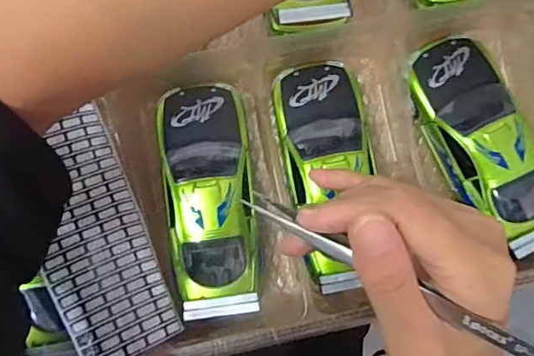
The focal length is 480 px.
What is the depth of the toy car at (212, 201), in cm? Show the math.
Edges: (197, 84), (222, 315)
Actual span ≈ 12.9 cm
Span in the image = sqrt((222 - 197)^2 + (315 - 84)^2) = 232 px
Distance from the camera = focal length * actual span / span in the image = 480 * 12.9 / 232 = 26.7 cm
